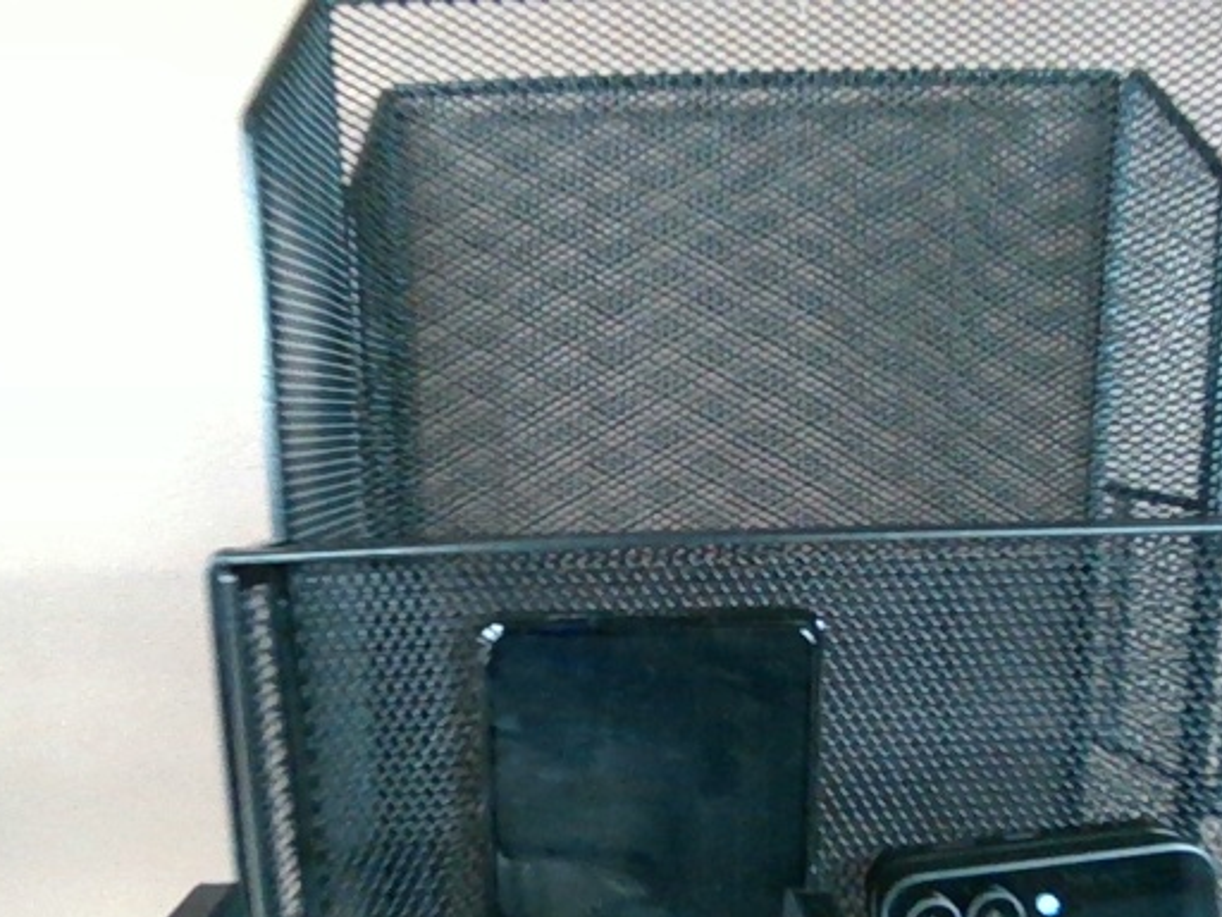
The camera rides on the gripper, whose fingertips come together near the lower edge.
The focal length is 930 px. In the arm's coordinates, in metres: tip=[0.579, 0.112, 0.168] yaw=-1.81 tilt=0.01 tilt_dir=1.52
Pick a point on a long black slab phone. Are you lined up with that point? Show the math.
Long black slab phone: at (638, 860)
Going straight down, the gripper lands at: (534, 832)
Error right in the image: about 0.023 m
Error up in the image: about -0.007 m
Image right, in the arm's axes = (cos(yaw), sin(yaw)) = (cos(-1.81), sin(-1.81)) = (-0.237, -0.972)
Image up, in the arm's axes = (-sin(yaw), cos(yaw)) = (0.972, -0.237)
Move = error right * image right + error up * image up = 0.023 * (-0.237, -0.972) + (-0.007) * (0.972, -0.237) = (-0.012, -0.021) m
Goal = tip + move = (0.579, 0.112) + (-0.012, -0.021) = (0.567, 0.091) m
Distance to move = sqrt((-0.012)^2 + (-0.021)^2) = 0.024 m
Lined up (within 0.02 m)? 0.024 >= 0.02, so no
